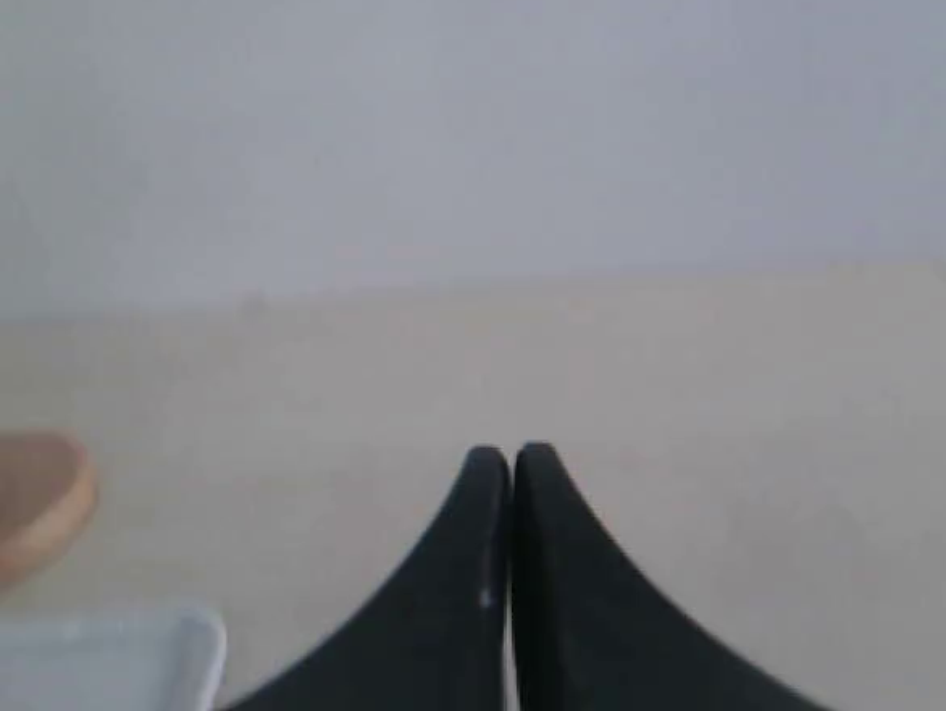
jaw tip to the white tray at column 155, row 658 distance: 31 cm
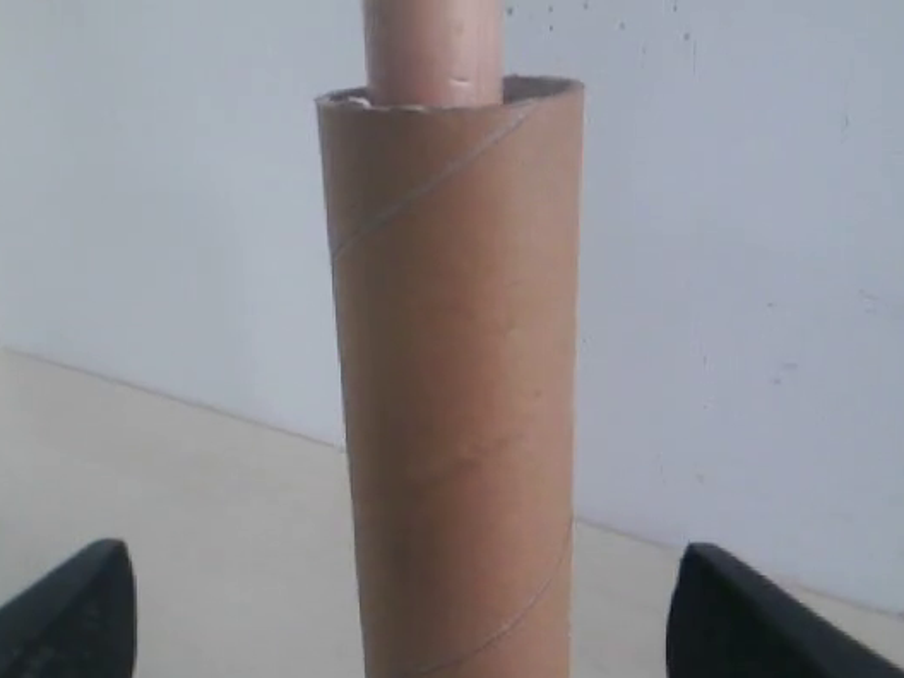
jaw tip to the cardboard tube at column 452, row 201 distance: 7 cm
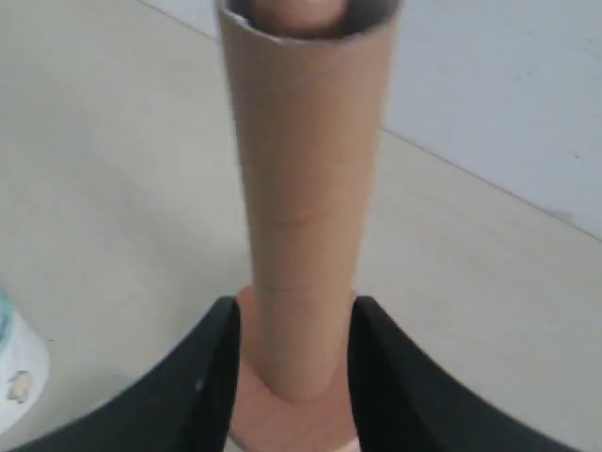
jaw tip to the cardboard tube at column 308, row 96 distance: 6 cm
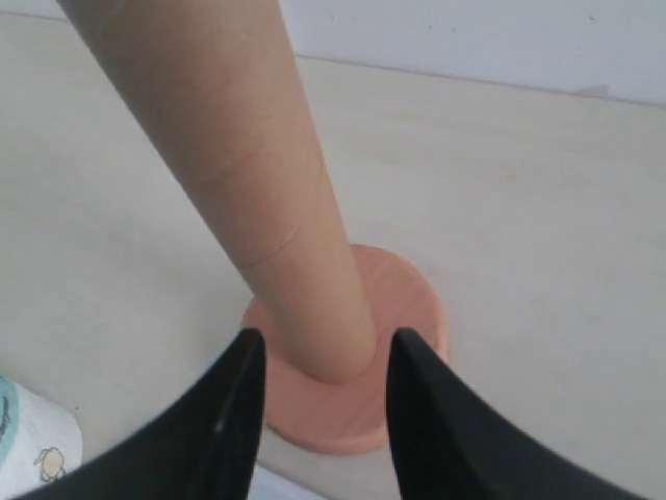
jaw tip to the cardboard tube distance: 8 cm
